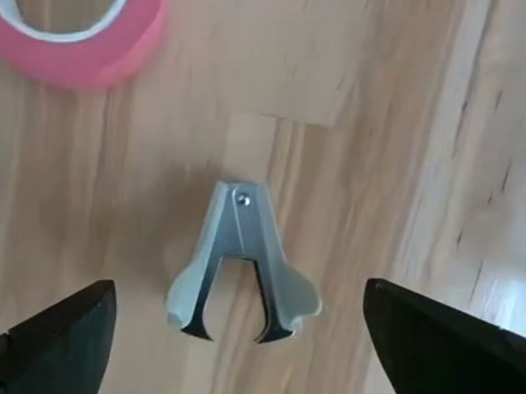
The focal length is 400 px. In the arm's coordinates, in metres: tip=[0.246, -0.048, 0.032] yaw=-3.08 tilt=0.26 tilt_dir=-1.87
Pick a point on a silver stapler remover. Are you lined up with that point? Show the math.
Silver stapler remover: pixel (240, 235)
Where the gripper would land: (224, 258)
Offset right in the picture ~ 0.003 m
Offset up in the picture ~ 0.011 m
Picture right, in the arm's axes = (cos(yaw), sin(yaw)) = (cos(-3.08), sin(-3.08)) = (-0.998, -0.062)
Picture up, in the arm's axes = (-sin(yaw), cos(yaw)) = (0.062, -0.998)
Move = offset right * picture right + offset up * picture up = 0.003 * (-0.998, -0.062) + 0.011 * (0.062, -0.998) = (-0.002, -0.011) m
Goal = tip + move = (0.246, -0.048) + (-0.002, -0.011) = (0.244, -0.059) m
Length of the move = sqrt((-0.002)**2 + (-0.011)**2) = 0.011 m
Lined up (within 0.02 m)? 0.011 < 0.02, so yes
